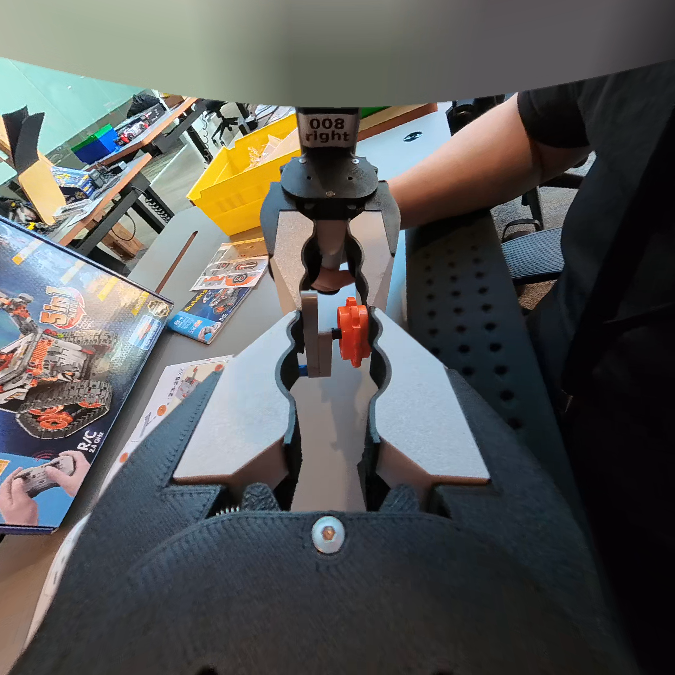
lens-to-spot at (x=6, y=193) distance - 2913 millimeters.
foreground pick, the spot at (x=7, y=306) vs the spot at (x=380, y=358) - The spot at (x=380, y=358).
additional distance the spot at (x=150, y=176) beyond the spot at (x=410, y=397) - 4669 millimeters.
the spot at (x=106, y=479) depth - 327 millimeters.
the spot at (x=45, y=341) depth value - 341 millimeters.
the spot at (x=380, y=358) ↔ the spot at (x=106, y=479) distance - 395 millimeters.
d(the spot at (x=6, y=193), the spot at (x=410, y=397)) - 4691 millimeters.
